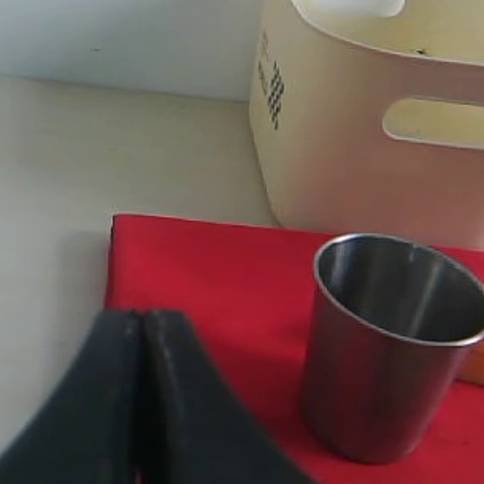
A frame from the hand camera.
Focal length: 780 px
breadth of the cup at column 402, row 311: 0.061 m
